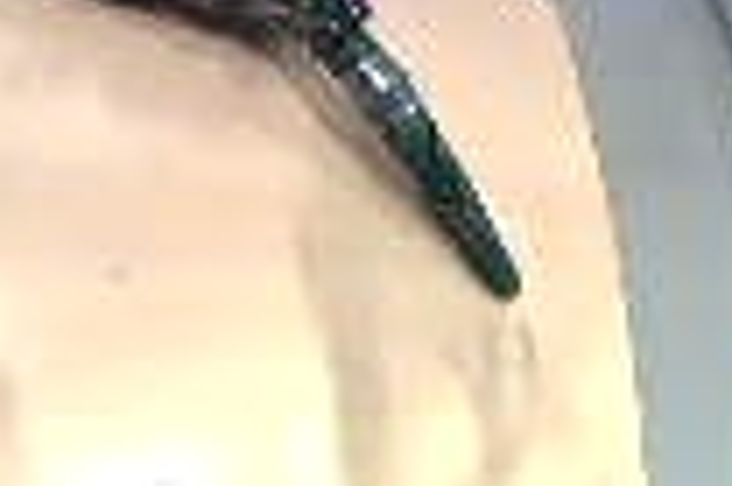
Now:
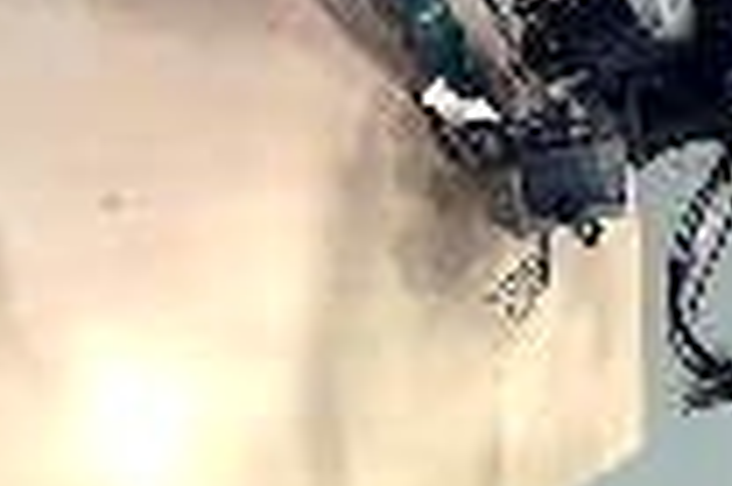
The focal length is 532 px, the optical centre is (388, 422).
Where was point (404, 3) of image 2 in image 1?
[382, 102]
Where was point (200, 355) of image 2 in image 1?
[194, 422]
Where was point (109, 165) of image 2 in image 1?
[118, 245]
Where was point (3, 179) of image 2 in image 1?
[23, 249]
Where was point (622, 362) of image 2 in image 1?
[618, 446]
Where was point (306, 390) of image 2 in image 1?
[295, 462]
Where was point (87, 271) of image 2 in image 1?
[93, 337]
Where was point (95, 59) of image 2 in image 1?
[110, 151]
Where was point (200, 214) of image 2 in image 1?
[199, 293]
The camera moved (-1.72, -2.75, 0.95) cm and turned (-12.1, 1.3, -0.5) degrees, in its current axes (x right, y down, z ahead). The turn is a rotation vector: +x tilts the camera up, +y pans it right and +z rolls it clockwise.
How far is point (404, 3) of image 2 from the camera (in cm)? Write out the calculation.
Same point in image 1: (382, 102)
Lens distortion: too large to triangulate
Depth by eye ≈ 27.6 cm
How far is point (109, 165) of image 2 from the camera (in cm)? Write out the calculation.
Same point in image 1: (118, 245)
Lens distortion: too large to triangulate
Depth by eye ≈ 23.8 cm
